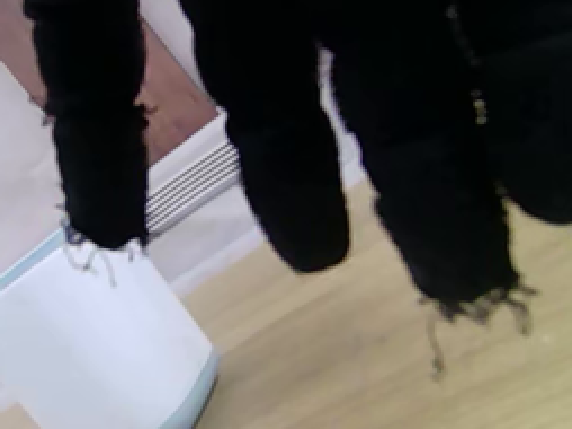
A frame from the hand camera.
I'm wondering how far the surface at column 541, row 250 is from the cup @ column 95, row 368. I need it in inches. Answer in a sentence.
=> I get 7.8 inches.
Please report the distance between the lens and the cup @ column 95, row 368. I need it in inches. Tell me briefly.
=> 10.1 inches, roughly.
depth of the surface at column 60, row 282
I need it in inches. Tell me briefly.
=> About 9.9 inches.
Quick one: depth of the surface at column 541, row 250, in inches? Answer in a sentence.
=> I'd say 9.1 inches.
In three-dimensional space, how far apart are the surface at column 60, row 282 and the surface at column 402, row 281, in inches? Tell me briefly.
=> Close to 6.5 inches.
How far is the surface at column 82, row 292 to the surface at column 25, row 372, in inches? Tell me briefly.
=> Roughly 1.9 inches.
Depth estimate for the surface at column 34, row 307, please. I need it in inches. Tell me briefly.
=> 9.6 inches, roughly.
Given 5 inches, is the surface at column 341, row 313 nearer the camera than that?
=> Nope.
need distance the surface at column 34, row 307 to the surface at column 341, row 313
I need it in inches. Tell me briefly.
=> Roughly 6.0 inches in a straight line.
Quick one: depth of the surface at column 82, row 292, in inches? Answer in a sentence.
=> That's 10.1 inches.
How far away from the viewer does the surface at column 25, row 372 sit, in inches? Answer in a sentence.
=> That's 10.0 inches.
